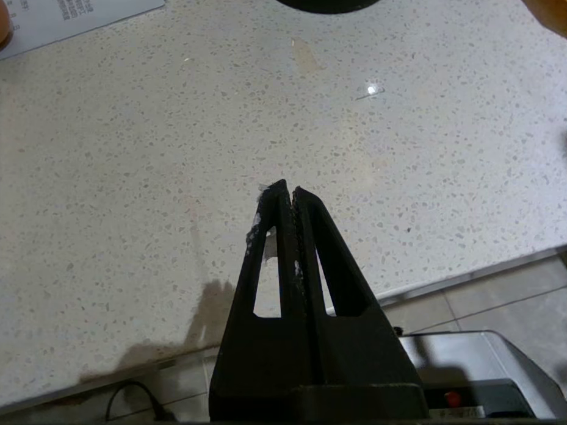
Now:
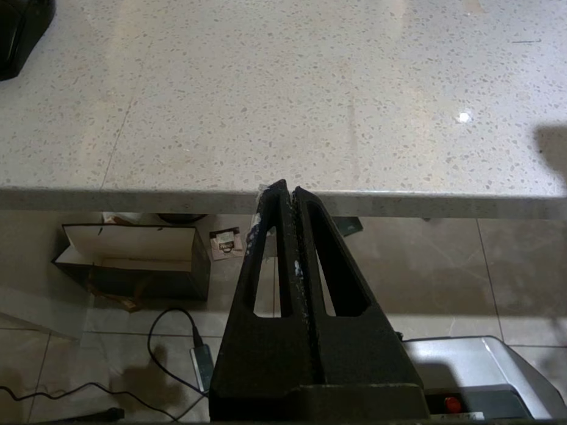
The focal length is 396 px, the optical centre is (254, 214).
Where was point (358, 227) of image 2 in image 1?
hidden
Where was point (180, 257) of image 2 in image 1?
hidden
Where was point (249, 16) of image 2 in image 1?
[62, 131]
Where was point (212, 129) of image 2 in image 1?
[37, 298]
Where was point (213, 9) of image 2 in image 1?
[19, 131]
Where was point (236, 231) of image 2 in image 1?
hidden
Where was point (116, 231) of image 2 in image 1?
hidden
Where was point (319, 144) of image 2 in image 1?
[166, 285]
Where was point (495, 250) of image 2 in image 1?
hidden
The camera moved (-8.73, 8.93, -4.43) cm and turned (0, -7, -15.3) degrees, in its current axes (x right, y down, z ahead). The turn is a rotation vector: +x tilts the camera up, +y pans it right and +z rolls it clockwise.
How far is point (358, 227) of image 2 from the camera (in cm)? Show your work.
In image 1: hidden, so can't triangulate
Estimated depth ≈ 113.8 cm
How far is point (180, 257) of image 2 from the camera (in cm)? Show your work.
In image 1: hidden, so can't triangulate
Estimated depth ≈ 98.7 cm
